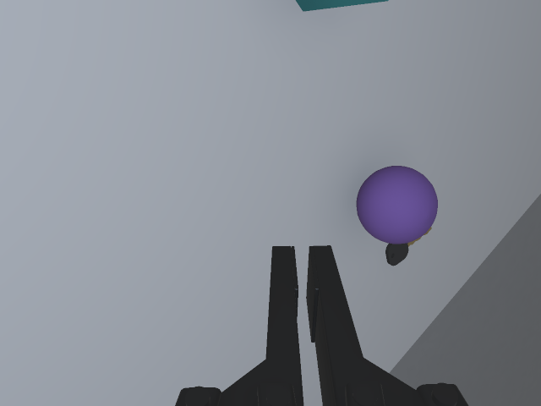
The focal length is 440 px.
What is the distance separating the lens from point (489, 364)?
2.213 metres

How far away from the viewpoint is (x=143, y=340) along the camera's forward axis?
27.0 cm

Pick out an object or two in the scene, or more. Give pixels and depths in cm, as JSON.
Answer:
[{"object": "key", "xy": [398, 251], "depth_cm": 37.5}, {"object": "ball", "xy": [396, 205], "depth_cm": 28.9}]

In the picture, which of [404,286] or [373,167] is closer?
[373,167]

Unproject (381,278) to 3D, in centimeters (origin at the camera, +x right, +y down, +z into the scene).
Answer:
(9.6, 6.6, 37.8)

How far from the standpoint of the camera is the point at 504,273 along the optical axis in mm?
2021

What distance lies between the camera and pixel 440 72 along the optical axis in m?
0.344

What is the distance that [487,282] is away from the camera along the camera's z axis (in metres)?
1.961

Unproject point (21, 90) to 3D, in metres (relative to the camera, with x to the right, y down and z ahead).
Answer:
(-0.114, -0.051, 0.199)

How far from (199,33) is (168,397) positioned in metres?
0.231

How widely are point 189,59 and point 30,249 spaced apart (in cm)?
12.8

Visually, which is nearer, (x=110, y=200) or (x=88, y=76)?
(x=88, y=76)

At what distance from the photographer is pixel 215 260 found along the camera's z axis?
28.1 centimetres

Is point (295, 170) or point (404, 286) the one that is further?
point (404, 286)

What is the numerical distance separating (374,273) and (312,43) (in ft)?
0.648

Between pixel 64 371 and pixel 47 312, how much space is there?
4.0 centimetres

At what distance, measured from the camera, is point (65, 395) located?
0.253 m

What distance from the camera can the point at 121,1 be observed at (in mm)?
211
